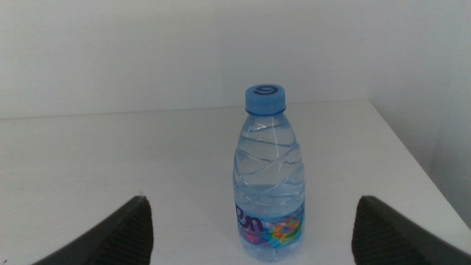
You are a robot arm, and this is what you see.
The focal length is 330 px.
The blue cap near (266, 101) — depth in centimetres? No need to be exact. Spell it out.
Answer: Twenty-five centimetres
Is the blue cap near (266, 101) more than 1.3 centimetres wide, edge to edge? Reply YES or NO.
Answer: YES
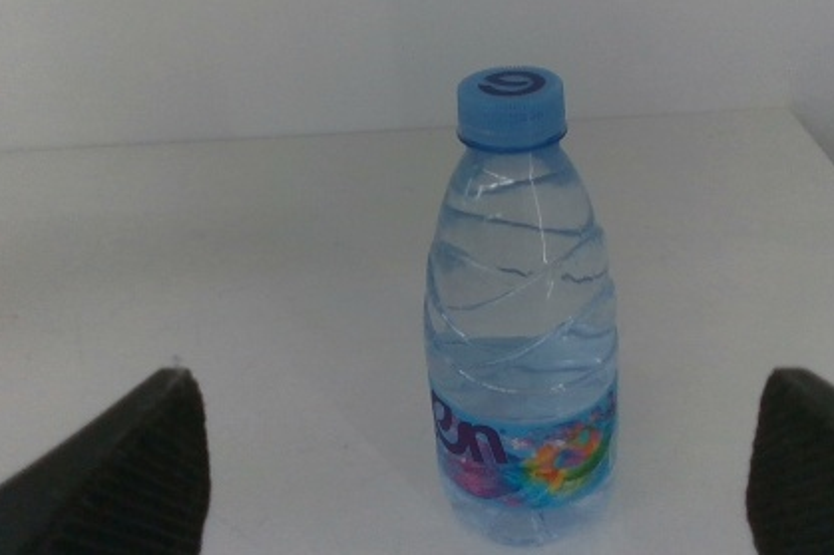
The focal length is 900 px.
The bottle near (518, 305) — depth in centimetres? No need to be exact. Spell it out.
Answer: Twenty-seven centimetres
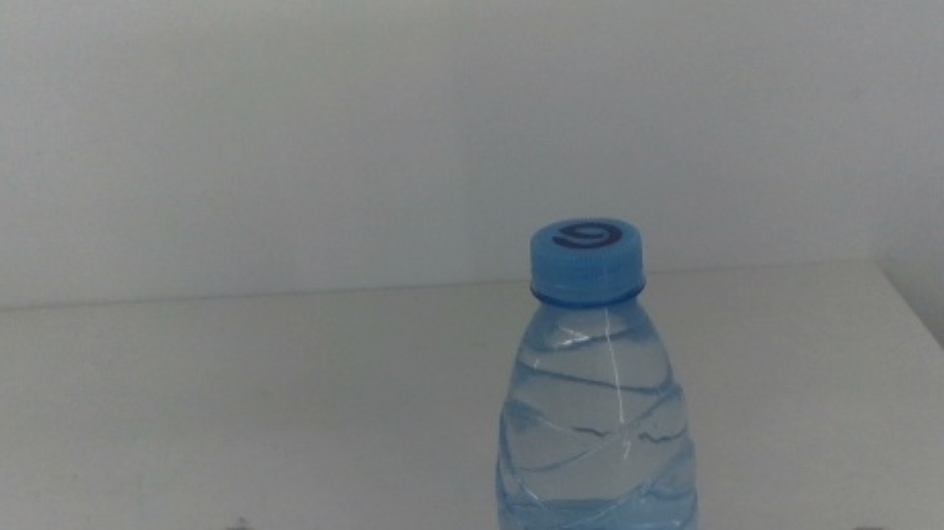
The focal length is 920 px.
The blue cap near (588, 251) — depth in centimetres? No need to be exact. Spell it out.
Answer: Twenty-four centimetres
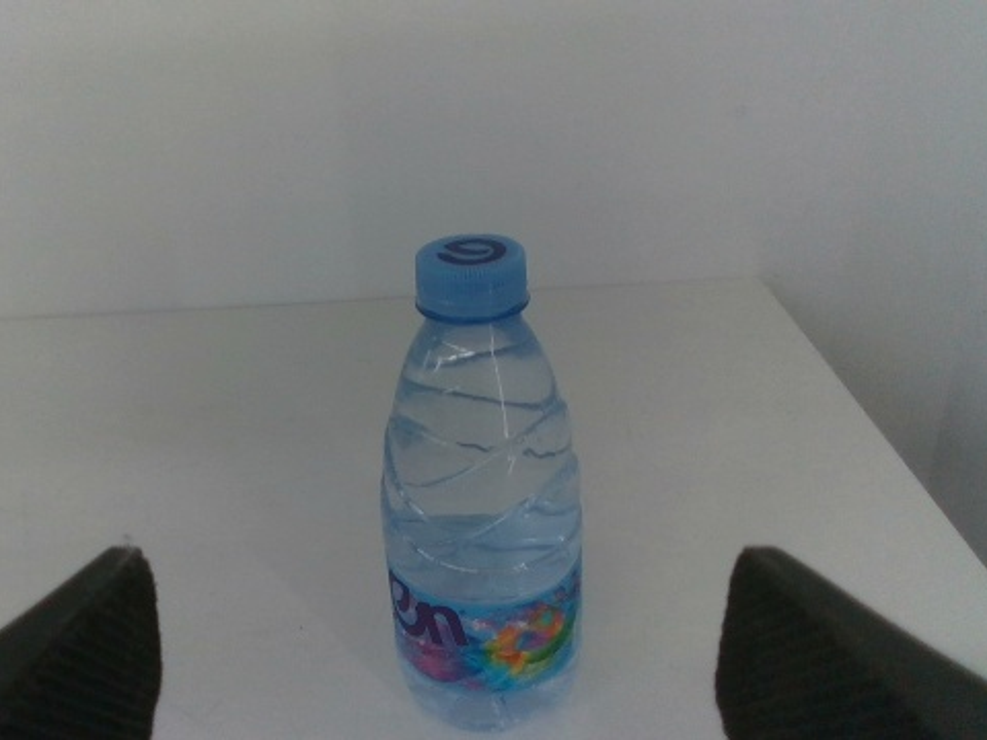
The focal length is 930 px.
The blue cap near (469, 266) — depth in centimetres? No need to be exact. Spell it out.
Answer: Twenty-five centimetres
